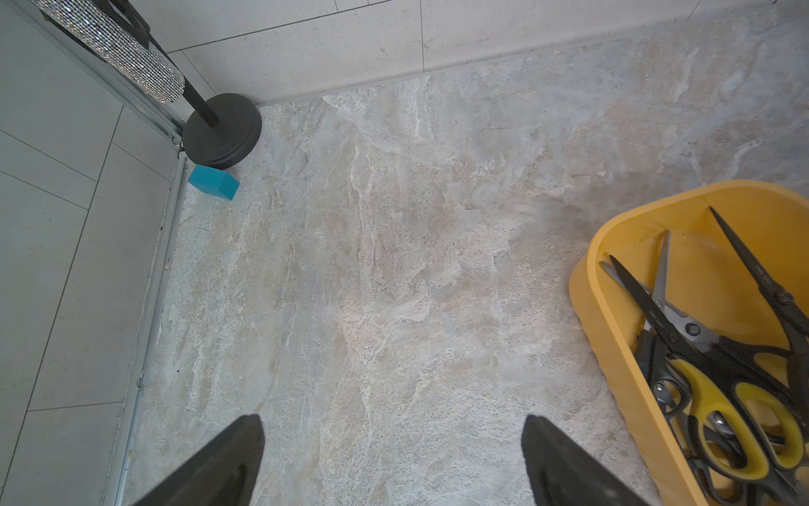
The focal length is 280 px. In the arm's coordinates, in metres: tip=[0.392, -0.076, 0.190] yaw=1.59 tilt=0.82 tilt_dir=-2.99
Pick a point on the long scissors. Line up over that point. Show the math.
Long scissors: pixel (726, 388)
Where the gripper would land: (423, 390)
Offset right in the image ≈ 0.233 m
Offset up in the image ≈ 0.004 m
Image right, in the arm's axes = (cos(yaw), sin(yaw)) = (cos(1.59), sin(1.59)) = (-0.019, 1.000)
Image up, in the arm's axes = (-sin(yaw), cos(yaw)) = (-1.000, -0.019)
Move = offset right × image right + offset up × image up = 0.233 × (-0.019, 1.000) + 0.004 × (-1.000, -0.019) = (-0.008, 0.233) m
Goal = tip + move = (0.392, -0.076) + (-0.008, 0.233) = (0.384, 0.157) m
Length of the move = √((-0.008)² + 0.233²) = 0.233 m
Lined up to begin with (within 0.02 m)? 0.233 ≥ 0.02, so no
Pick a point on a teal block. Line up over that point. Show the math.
Teal block: pixel (212, 180)
Where the gripper would land: (423, 390)
Offset right in the image ≈ -0.253 m
Offset up in the image ≈ 0.227 m
Image right, in the arm's axes = (cos(yaw), sin(yaw)) = (cos(1.59), sin(1.59)) = (-0.019, 1.000)
Image up, in the arm's axes = (-sin(yaw), cos(yaw)) = (-1.000, -0.019)
Move = offset right × image right + offset up × image up = -0.253 × (-0.019, 1.000) + 0.227 × (-1.000, -0.019) = (-0.222, -0.257) m
Goal = tip + move = (0.392, -0.076) + (-0.222, -0.257) = (0.170, -0.333) m
Length of the move = √((-0.222)² + (-0.257)²) = 0.340 m
Lined up to begin with (within 0.02 m)? 0.340 ≥ 0.02, so no
